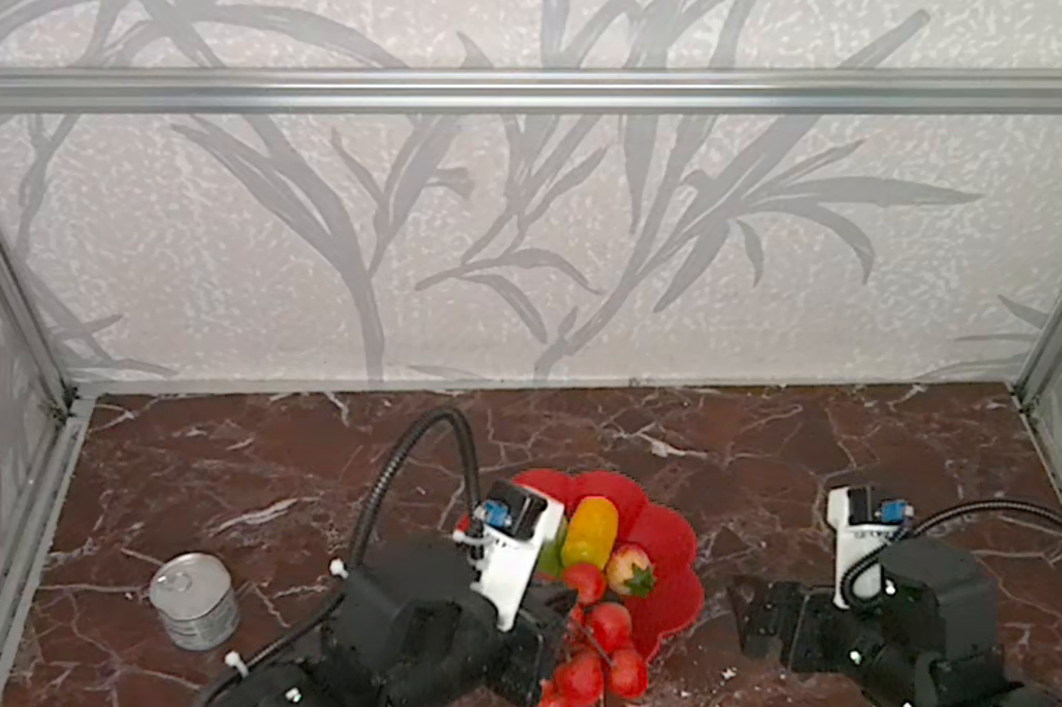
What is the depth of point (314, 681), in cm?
60.6
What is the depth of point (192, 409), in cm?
122.8
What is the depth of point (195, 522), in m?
1.113
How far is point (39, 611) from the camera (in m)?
1.045
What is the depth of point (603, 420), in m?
1.213
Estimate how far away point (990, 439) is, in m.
1.195
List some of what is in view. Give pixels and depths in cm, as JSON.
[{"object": "silver tin can", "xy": [193, 595], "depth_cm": 98.8}]
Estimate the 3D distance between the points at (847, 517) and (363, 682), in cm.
39.5
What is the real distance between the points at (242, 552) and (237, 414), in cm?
20.6
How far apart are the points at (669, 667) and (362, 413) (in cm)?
47.5
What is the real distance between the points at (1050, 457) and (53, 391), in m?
1.208
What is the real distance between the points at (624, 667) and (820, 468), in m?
0.482
